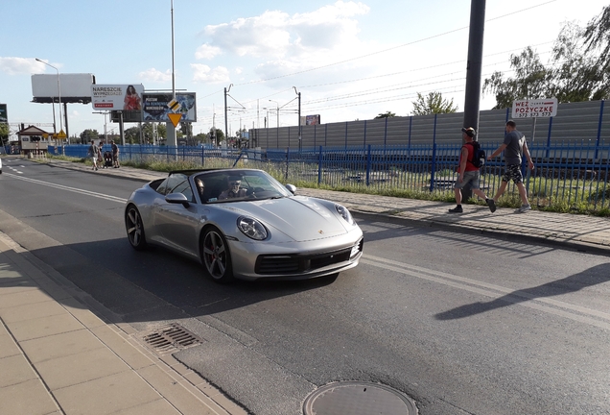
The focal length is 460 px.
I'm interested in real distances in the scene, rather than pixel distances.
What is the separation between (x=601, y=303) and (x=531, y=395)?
7.23 feet

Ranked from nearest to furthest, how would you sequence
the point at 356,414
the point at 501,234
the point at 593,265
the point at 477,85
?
the point at 356,414
the point at 593,265
the point at 501,234
the point at 477,85

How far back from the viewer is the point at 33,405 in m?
2.71

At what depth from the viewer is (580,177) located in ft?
33.4

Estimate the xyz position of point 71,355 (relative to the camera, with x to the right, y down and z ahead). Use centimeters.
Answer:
(-170, 108, 337)

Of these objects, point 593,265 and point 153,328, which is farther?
point 593,265

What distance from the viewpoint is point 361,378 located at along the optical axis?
10.5 ft

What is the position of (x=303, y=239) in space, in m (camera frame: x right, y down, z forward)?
(-0.01, 0.33, 4.80)

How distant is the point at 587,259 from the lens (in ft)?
20.5

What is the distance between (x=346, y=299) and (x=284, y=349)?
1229 mm

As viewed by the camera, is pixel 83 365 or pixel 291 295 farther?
pixel 291 295

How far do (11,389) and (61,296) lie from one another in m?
1.95

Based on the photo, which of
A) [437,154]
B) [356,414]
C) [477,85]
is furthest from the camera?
[437,154]

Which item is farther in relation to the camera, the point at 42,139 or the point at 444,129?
the point at 42,139

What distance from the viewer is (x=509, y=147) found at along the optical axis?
9.76 m

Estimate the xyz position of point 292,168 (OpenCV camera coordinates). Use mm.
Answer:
(-516, -1548, 18453)

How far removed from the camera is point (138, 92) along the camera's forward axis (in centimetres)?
5697

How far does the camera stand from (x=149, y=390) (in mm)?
2906

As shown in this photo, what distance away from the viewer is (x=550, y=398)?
2.87 metres

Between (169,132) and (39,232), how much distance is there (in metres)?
32.2

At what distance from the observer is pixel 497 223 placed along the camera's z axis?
848 centimetres

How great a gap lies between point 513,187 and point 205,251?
8.25 m

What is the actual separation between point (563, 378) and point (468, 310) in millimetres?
1274
